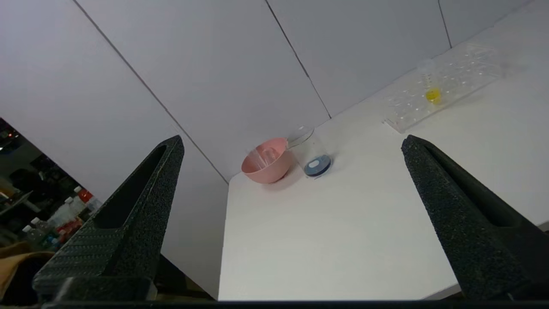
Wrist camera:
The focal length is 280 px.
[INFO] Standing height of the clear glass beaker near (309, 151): 8.1 centimeters
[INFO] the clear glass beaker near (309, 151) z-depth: 69.0 centimeters
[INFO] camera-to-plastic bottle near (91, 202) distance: 148.5 centimeters
